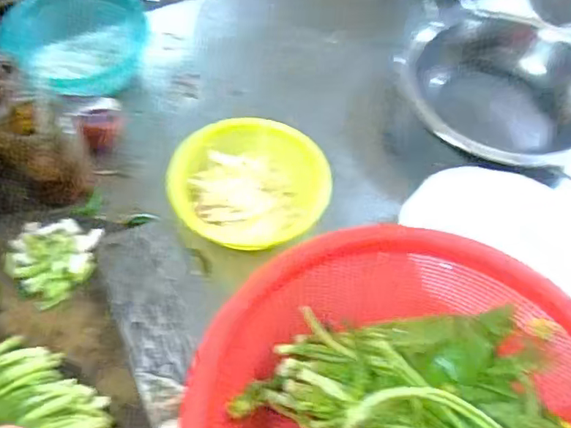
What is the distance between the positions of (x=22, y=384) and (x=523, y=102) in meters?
0.729

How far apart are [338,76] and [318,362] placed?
477 millimetres

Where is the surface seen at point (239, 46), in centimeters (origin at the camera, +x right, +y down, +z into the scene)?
(-7.8, -27.7, 90.6)

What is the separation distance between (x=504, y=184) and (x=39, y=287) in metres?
0.894

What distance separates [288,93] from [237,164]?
0.686 feet

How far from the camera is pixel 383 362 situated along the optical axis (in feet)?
1.768

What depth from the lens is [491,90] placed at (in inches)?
32.32

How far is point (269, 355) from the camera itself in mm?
522

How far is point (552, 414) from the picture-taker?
19.86 inches

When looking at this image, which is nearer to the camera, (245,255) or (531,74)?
(245,255)

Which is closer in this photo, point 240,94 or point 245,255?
point 245,255

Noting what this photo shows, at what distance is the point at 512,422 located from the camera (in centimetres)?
52.4

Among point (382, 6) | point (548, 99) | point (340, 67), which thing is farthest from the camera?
point (382, 6)

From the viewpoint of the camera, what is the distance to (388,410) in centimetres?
52.0

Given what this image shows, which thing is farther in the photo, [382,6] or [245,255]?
[382,6]

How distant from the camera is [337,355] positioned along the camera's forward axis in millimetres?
543

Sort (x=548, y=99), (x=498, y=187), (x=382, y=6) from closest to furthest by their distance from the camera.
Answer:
1. (x=548, y=99)
2. (x=382, y=6)
3. (x=498, y=187)

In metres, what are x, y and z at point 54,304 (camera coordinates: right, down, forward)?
(-0.246, 0.097, 0.561)

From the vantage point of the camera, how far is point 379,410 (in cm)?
52.0

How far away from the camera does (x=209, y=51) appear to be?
2.929 feet

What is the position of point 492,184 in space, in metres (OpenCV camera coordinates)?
(0.410, -0.059, 1.128)

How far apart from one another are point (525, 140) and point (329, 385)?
1.626ft

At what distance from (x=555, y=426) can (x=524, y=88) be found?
1.569 feet
